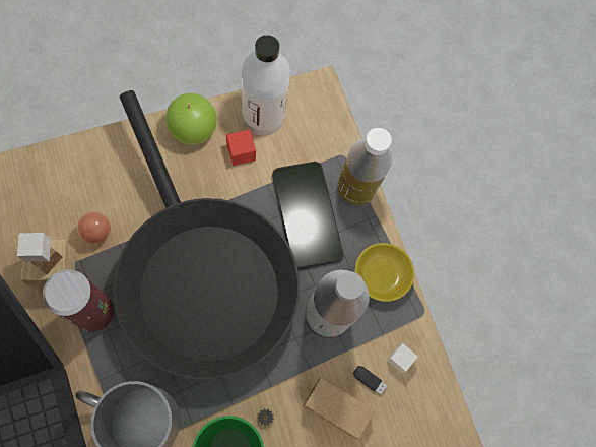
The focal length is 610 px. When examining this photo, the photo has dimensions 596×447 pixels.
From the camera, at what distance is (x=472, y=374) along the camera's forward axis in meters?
1.616

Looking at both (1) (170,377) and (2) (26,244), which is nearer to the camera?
(2) (26,244)

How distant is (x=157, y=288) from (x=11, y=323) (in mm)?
192

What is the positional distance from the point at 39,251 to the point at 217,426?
296 mm

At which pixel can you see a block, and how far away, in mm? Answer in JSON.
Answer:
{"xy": [241, 147], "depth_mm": 864}

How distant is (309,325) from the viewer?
81.3cm

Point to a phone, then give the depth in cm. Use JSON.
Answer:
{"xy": [308, 214], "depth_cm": 86.6}

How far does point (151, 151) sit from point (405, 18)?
4.463ft

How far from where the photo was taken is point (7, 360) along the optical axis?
2.384 ft

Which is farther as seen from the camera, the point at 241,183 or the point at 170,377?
the point at 241,183

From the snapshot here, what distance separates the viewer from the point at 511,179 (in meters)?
1.805

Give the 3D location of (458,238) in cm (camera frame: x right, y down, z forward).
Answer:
(45.3, 4.2, 173.4)

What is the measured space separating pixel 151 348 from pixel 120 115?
1.150 m

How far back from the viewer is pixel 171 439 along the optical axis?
71.7 cm

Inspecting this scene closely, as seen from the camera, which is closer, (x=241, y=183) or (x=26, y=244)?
(x=26, y=244)

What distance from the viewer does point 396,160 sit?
1.795 meters

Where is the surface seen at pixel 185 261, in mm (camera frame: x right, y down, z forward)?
(-155, 52, 835)

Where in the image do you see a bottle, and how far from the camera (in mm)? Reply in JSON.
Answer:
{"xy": [265, 87], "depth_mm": 789}

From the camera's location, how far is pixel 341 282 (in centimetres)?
65.1

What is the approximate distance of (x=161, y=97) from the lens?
5.901 ft
